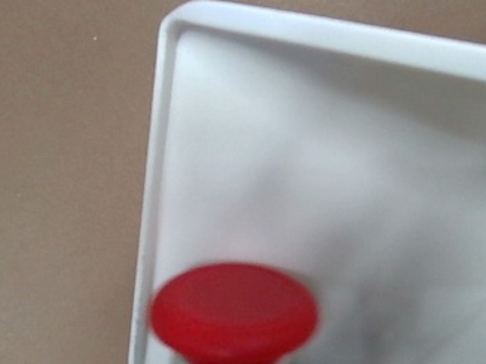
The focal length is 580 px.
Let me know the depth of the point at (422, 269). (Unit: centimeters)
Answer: About 14.3 centimeters.
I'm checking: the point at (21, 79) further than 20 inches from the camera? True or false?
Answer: False.
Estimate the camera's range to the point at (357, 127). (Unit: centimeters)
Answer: About 13.3 centimeters.
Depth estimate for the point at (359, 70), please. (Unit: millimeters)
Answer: About 124 millimeters.
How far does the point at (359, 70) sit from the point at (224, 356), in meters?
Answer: About 0.069 meters.
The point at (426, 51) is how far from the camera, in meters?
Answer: About 0.109 meters.
